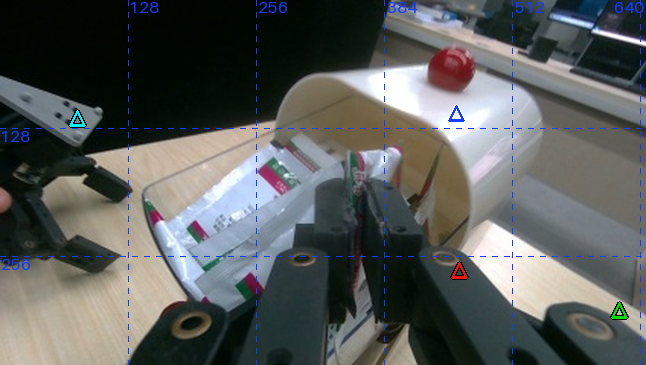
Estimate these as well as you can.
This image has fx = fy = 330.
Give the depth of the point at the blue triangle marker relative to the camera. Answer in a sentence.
From the viewpoint of this photo, the point at the blue triangle marker is 0.161 metres away.

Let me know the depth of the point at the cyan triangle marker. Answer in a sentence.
Relative to the camera, the point at the cyan triangle marker sits at a depth of 0.245 metres.

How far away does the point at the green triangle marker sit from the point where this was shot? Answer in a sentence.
From the viewpoint of this photo, the point at the green triangle marker is 0.383 metres away.

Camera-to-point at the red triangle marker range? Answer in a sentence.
From the viewpoint of this photo, the point at the red triangle marker is 0.065 metres away.

